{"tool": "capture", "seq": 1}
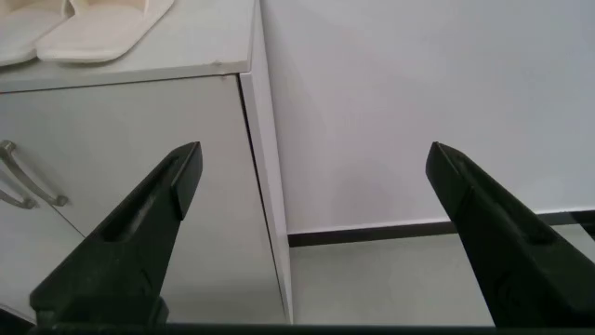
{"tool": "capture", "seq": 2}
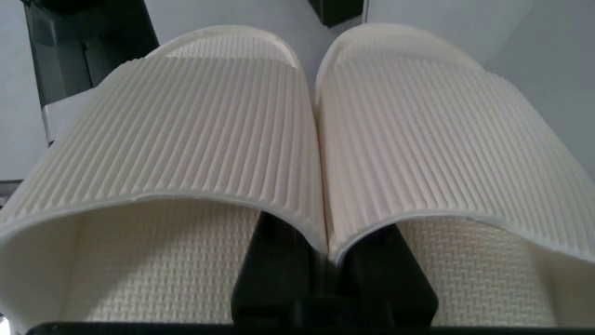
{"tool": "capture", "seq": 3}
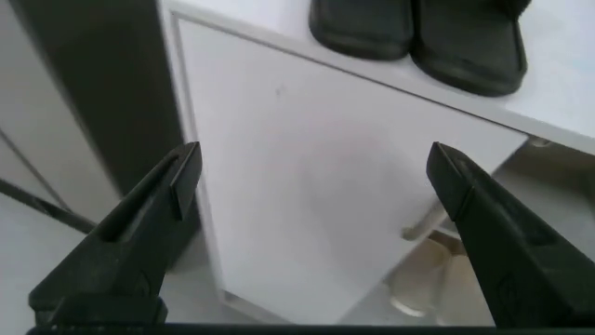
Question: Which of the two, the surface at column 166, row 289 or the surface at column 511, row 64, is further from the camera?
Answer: surface at column 166, row 289

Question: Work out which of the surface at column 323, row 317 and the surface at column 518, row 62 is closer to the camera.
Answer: surface at column 518, row 62

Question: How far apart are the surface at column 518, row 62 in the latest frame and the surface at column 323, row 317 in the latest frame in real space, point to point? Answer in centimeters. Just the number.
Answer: 63.3

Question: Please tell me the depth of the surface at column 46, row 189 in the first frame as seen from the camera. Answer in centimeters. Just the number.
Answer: 33.9

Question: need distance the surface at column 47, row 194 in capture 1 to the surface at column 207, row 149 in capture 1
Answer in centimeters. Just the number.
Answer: 20.2

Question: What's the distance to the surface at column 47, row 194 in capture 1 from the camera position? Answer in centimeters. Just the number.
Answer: 34.3

